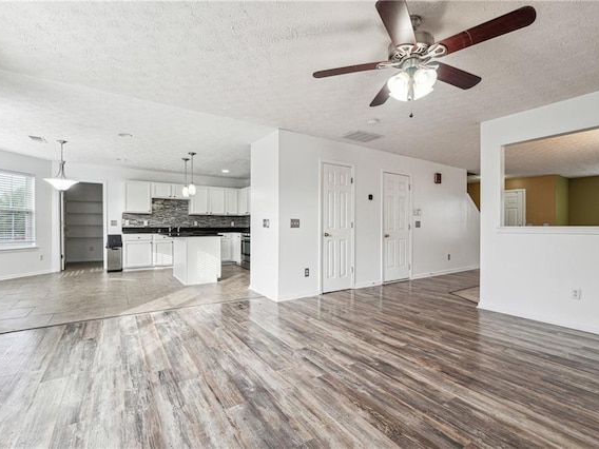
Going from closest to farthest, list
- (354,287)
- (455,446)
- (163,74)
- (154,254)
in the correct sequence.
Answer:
(455,446)
(163,74)
(354,287)
(154,254)

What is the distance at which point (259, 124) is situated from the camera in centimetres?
412

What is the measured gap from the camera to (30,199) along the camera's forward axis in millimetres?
6467

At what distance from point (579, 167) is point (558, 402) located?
7645mm

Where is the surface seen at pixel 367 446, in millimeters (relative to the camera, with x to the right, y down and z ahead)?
(353, 1147, 1490)

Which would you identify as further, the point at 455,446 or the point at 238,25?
the point at 238,25

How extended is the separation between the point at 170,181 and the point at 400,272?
255 inches

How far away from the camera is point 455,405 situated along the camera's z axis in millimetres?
1814

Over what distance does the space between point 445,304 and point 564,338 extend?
139 cm

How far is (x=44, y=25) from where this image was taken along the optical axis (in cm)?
211

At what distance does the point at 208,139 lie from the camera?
4925mm

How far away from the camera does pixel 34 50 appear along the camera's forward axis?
95.1 inches

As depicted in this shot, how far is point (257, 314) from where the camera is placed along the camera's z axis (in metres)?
3.68

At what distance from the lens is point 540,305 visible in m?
3.44

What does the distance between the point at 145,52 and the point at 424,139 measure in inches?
161

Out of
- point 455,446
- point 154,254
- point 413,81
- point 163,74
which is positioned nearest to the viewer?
point 455,446

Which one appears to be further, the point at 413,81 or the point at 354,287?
the point at 354,287

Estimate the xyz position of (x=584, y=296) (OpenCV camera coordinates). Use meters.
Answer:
(3.14, 0.79, 3.11)

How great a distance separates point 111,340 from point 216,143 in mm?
3477

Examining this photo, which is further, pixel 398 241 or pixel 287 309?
pixel 398 241

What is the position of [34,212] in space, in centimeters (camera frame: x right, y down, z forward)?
(-582, -27, 652)

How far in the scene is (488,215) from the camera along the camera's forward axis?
390 centimetres

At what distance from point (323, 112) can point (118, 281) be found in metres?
5.09
